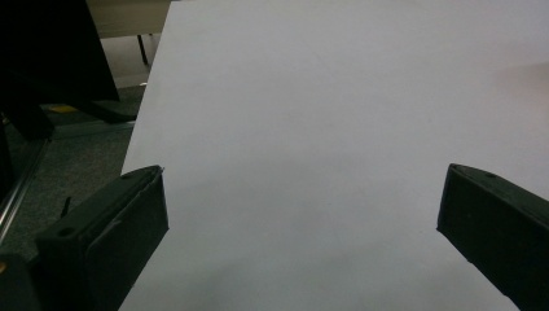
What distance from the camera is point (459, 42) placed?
0.954 feet

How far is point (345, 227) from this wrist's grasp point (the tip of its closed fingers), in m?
0.050

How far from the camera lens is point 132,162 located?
172 millimetres

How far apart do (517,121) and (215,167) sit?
0.710 ft

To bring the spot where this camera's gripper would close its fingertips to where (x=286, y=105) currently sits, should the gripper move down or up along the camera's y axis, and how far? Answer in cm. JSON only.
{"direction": "up", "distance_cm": 4.4}

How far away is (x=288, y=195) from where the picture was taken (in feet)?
0.511

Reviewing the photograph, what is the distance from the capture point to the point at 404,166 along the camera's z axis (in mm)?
172

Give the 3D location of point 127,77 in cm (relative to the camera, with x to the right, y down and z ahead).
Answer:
(-57.3, -30.6, 109.6)

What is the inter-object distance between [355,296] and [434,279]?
0.037 metres

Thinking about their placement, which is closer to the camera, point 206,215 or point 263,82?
point 206,215

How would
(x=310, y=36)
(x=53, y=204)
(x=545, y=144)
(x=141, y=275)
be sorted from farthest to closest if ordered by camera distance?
1. (x=53, y=204)
2. (x=310, y=36)
3. (x=545, y=144)
4. (x=141, y=275)

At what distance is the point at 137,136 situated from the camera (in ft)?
0.617

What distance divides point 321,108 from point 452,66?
0.143m

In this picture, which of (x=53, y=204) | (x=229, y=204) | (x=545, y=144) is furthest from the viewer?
(x=53, y=204)

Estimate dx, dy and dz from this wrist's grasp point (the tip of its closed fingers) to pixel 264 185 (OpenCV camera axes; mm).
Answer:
(-15, 11, 47)

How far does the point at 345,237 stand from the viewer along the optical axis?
138 millimetres

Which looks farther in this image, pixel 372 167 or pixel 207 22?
pixel 207 22

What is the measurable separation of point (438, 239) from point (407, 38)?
238 millimetres

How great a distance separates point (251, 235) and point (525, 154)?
18.1 centimetres

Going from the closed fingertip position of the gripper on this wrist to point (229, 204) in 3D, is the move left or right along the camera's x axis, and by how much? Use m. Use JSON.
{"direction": "left", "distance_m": 0.034}

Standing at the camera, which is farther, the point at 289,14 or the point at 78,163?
the point at 78,163

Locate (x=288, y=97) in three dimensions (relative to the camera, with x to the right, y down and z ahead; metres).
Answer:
(0.012, -0.045, 0.221)

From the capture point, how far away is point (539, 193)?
0.158m

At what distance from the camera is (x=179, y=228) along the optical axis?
0.139 metres

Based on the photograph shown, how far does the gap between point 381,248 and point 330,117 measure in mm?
102

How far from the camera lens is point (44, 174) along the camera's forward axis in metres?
0.765

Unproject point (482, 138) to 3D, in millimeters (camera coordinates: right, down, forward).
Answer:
(143, -12, 190)
